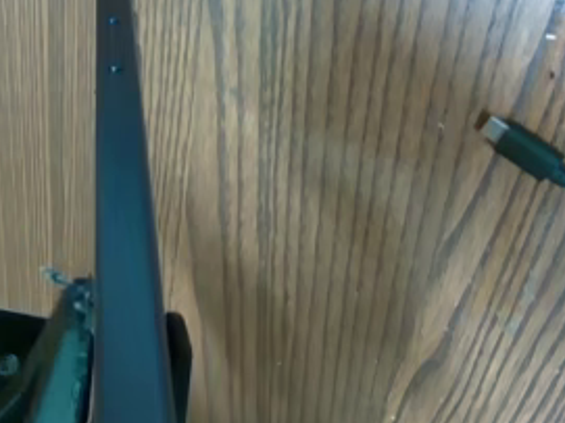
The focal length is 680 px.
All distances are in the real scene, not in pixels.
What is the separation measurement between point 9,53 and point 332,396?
0.249m

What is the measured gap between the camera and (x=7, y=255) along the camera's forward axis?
41.9cm

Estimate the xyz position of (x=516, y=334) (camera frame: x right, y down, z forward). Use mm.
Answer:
(89, 49, 282)

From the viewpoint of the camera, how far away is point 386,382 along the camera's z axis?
0.316 m

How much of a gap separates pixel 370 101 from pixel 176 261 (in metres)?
0.133

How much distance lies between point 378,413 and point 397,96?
146 mm

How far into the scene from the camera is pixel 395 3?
261 millimetres

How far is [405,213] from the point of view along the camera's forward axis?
28.6 cm

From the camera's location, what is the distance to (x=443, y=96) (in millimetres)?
264

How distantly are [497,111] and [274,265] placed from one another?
0.118 m

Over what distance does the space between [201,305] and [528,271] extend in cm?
15.7

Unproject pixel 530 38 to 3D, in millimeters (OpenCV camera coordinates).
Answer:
(79, -56, 246)

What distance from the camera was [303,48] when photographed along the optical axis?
28.2cm

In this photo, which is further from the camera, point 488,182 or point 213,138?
point 213,138

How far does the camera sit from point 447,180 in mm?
274

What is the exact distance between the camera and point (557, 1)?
0.240m

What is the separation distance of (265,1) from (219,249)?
0.386ft

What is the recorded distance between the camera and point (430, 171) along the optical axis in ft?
0.903

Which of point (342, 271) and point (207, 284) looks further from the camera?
point (207, 284)

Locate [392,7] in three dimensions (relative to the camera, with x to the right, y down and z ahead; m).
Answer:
(0.038, -0.073, 0.262)

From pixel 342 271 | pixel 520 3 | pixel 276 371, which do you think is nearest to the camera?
pixel 520 3

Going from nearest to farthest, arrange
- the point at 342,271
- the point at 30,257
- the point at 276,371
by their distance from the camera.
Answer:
the point at 342,271
the point at 276,371
the point at 30,257

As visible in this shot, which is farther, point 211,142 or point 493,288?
point 211,142
